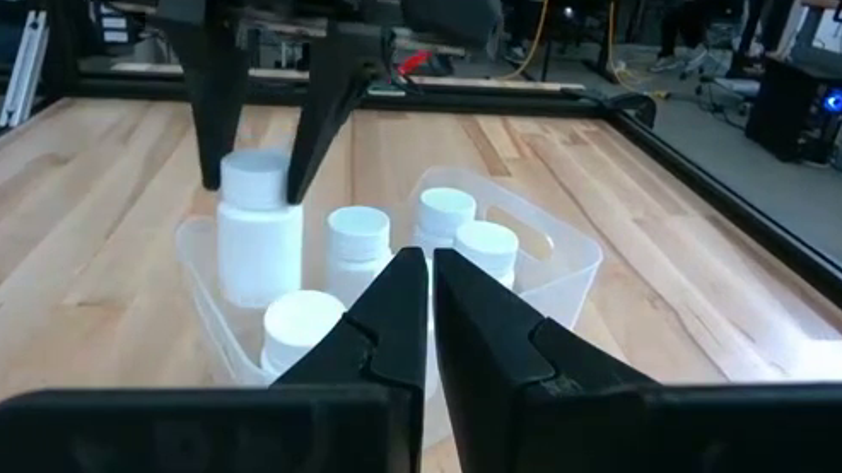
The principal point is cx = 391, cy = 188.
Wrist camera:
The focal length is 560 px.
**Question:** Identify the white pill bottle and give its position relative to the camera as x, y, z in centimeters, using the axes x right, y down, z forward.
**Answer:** -5.9, 2.5, 25.4

